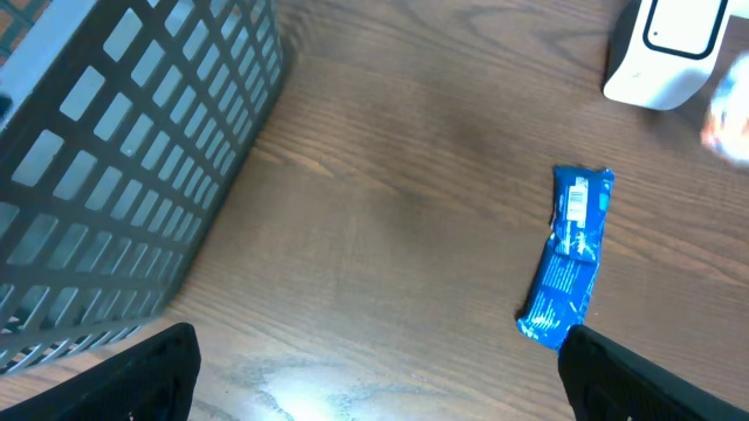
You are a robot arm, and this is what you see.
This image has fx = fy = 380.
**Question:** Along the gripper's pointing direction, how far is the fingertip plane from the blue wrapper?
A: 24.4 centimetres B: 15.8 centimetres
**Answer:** A

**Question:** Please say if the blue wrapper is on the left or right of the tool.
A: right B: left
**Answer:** A

